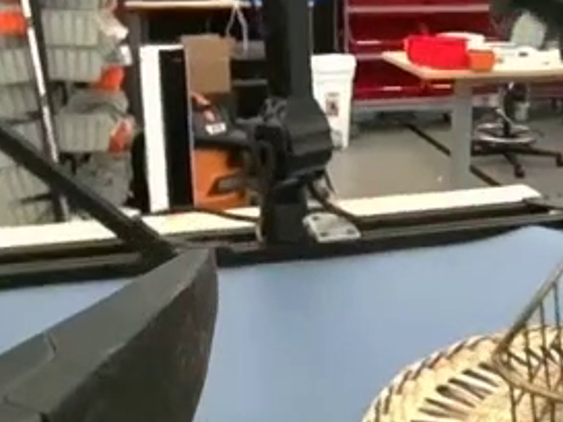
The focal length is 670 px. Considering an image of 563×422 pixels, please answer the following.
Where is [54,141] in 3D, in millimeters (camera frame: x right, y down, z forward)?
(-848, -269, 2593)

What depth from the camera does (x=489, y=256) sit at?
2.321ft

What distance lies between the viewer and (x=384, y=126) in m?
4.303

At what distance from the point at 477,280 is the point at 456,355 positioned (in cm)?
14.3

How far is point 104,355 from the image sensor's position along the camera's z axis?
7.2 centimetres

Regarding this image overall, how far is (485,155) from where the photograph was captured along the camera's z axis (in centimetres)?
360.5

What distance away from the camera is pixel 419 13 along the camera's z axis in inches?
155.79

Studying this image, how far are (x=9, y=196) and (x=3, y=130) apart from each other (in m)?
2.176

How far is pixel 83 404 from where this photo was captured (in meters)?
0.068

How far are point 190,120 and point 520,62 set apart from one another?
130.0cm

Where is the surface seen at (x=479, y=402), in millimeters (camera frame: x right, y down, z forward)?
(142, 137, 479)

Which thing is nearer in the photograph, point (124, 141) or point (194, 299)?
point (194, 299)

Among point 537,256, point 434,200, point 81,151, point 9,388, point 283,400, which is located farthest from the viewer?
point 81,151

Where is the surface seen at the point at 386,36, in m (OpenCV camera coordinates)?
(0.648, -1.075, 3.996)

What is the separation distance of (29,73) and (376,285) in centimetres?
212.9

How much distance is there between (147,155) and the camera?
247.5 cm

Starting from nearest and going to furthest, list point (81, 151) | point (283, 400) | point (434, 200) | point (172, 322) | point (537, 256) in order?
point (172, 322) < point (283, 400) < point (537, 256) < point (434, 200) < point (81, 151)

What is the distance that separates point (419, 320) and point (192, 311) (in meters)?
0.528

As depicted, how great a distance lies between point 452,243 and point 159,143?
5.977 feet

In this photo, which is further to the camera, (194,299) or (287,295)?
(287,295)

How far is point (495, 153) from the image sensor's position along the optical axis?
3570mm

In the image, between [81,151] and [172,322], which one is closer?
[172,322]

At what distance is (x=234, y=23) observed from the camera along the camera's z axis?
3811 mm
